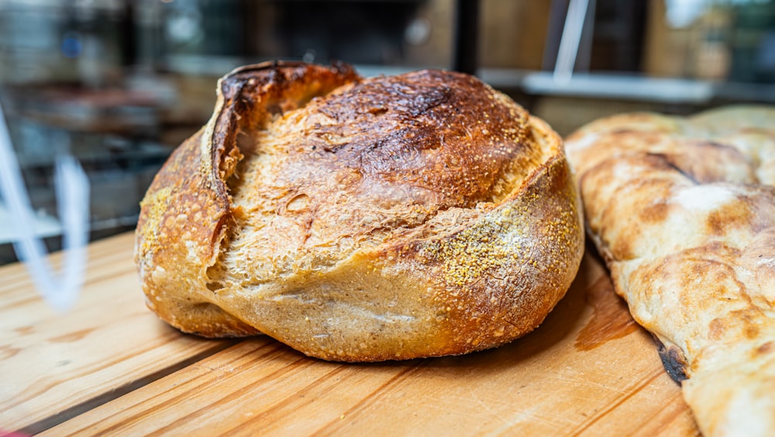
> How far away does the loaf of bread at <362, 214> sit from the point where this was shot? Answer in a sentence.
The distance from the camera to the loaf of bread at <362, 214> comes out to 43.4 centimeters.
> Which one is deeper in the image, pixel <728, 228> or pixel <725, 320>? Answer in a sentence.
Of pixel <725, 320> and pixel <728, 228>, the one farther from the camera is pixel <728, 228>.
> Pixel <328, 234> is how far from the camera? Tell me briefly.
Pixel <328, 234> lies at roughly 42.9 centimeters from the camera.
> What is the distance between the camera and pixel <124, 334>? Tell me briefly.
Pixel <124, 334> appears at a camera distance of 48.0 centimeters.
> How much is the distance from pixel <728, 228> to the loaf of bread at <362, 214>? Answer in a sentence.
Pixel <728, 228> and the loaf of bread at <362, 214> are 20.7 centimeters apart.
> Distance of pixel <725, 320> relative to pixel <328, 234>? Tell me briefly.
The distance from pixel <328, 234> to pixel <725, 320> is 19.8 centimeters.
